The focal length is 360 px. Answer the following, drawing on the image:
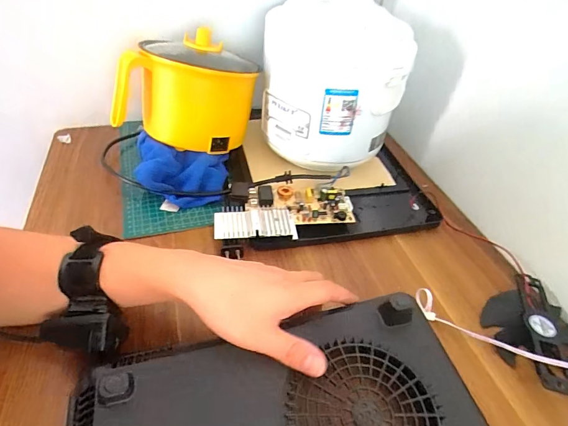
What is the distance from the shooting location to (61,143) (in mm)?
600

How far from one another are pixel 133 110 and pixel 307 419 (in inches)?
24.24

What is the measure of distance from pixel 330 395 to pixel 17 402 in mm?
260

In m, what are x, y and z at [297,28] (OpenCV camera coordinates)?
(0.023, -0.321, 0.628)

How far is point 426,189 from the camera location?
58.6cm

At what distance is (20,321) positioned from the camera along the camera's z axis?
342mm

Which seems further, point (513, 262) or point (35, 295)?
point (513, 262)

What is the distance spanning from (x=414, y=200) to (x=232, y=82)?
306mm

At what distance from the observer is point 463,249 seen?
0.481 m

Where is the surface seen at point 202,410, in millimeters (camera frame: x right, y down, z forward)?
(-61, 146, 268)

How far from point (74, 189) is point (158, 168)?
0.431ft

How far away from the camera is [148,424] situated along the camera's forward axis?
259mm

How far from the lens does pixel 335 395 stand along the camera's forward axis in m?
0.283

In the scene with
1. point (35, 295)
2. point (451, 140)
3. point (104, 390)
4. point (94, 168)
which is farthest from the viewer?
point (451, 140)

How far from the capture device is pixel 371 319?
0.346 m

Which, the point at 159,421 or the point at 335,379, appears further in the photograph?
the point at 335,379

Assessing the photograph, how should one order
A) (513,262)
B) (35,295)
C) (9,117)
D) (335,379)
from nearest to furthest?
1. (335,379)
2. (35,295)
3. (9,117)
4. (513,262)

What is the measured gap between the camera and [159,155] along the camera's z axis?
49.8 cm

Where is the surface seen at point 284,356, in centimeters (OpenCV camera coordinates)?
(0.1, 11.3, 28.5)

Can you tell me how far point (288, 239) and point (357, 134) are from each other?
0.186 m

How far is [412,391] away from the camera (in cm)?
29.0

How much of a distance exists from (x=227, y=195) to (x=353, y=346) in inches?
10.84

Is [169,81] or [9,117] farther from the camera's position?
[169,81]
